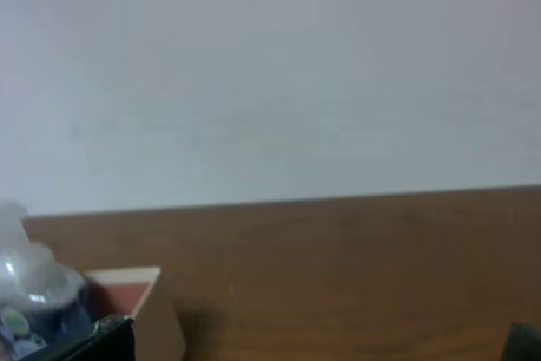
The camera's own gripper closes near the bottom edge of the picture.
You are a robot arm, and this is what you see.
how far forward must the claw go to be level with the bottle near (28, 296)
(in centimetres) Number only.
14.7

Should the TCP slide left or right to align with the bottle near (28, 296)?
left

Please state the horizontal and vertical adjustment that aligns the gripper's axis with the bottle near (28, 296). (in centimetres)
left: 20.4, down: 9.7

